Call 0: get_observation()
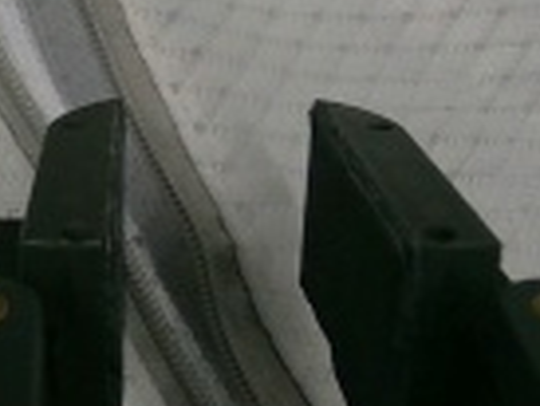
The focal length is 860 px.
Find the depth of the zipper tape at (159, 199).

It's about 4.3 inches away.

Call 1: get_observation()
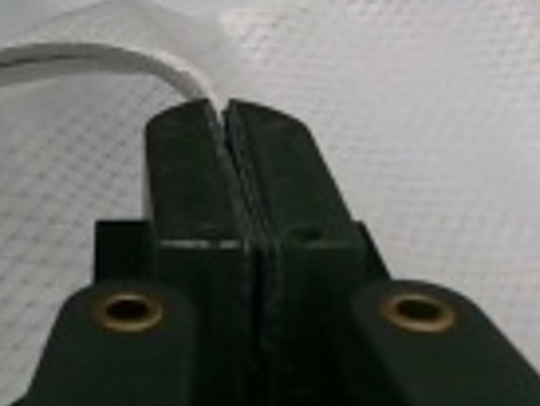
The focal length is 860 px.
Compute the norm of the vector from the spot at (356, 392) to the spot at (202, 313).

My estimate is 0.7 inches.

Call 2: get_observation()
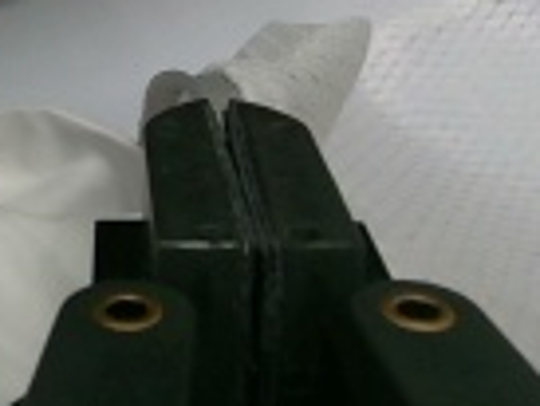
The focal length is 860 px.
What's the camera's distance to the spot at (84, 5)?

It's 12.2 inches away.

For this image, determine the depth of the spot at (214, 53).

12.0 inches or so.

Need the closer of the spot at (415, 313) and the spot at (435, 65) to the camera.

The spot at (415, 313) is the nearer one.

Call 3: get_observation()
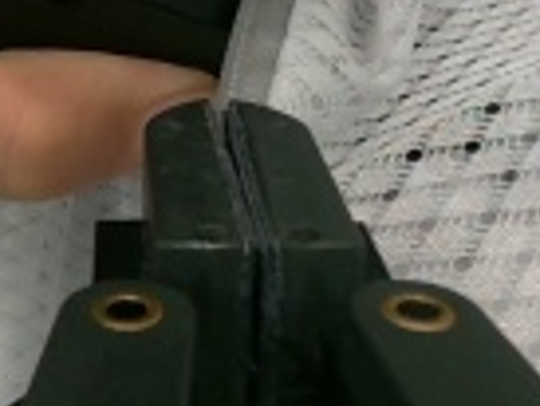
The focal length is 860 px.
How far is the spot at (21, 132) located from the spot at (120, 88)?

Around 0.6 inches, point to point.

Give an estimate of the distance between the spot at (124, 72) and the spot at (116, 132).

Best guess: 0.3 inches.

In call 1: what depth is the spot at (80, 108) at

I'd say 10.9 inches.

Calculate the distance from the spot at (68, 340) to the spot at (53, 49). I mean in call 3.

2.4 inches or so.

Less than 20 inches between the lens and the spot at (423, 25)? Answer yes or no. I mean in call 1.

yes

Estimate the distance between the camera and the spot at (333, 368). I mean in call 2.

Around 3.2 inches.

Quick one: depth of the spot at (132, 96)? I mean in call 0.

Looks like 4.7 inches.

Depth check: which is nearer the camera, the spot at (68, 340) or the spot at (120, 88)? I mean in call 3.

the spot at (68, 340)

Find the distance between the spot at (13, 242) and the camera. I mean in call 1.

Depth: 9.8 inches.

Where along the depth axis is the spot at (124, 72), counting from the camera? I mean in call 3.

That's 4.8 inches.

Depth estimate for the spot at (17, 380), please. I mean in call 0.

That's 2.3 inches.

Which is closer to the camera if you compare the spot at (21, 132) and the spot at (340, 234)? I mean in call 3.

The spot at (340, 234) is closer.

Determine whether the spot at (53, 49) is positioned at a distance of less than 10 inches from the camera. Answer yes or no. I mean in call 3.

yes

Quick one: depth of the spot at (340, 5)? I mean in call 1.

It's roughly 13.3 inches from the lens.

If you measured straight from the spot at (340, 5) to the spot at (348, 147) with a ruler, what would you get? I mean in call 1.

roughly 2.7 inches

